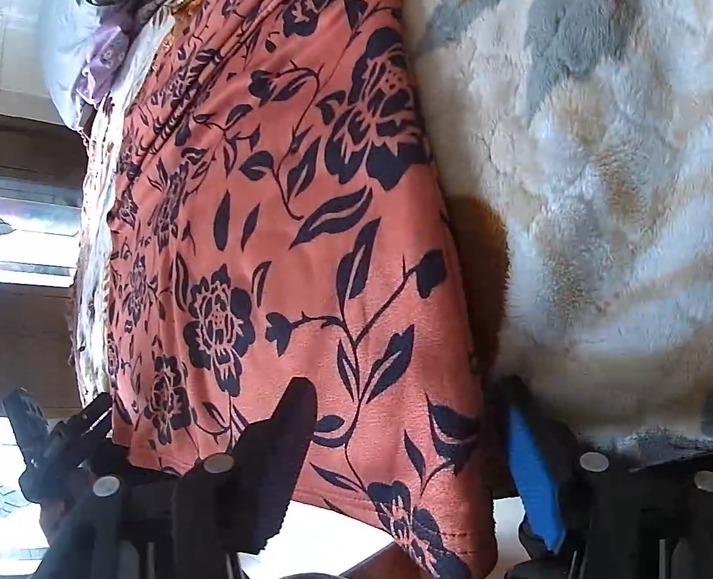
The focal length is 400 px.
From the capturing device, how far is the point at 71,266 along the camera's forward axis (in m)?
1.118

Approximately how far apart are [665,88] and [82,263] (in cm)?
101.0

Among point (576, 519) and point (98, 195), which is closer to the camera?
point (576, 519)

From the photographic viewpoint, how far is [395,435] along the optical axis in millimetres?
124

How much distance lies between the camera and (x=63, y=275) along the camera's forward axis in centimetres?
109.0

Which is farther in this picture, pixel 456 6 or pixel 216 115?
pixel 216 115

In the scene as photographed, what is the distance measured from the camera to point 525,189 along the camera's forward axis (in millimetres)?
102

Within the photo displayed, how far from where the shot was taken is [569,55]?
89 millimetres

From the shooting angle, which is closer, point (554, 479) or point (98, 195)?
point (554, 479)

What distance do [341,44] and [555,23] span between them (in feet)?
0.332

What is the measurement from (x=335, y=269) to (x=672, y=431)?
12.1cm

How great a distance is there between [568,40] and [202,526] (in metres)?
0.149

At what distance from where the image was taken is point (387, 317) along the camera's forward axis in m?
0.127

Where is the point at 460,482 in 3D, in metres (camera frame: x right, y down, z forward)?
(0.029, 0.056, 0.104)

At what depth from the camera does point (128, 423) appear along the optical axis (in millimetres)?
384

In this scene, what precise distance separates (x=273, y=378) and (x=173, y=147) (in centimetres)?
21.1

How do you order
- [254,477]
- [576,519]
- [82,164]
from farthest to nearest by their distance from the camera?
[82,164], [254,477], [576,519]

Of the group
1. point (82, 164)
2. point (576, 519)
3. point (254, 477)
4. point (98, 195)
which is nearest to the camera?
point (576, 519)

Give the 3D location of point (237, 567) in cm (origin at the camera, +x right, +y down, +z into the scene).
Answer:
(-2.2, 4.9, 5.6)

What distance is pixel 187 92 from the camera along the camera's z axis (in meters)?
0.306

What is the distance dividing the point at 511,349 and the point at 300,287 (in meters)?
0.088

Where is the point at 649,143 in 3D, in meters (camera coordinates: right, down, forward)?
(0.072, -0.037, 0.076)

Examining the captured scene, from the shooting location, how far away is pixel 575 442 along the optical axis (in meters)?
0.079
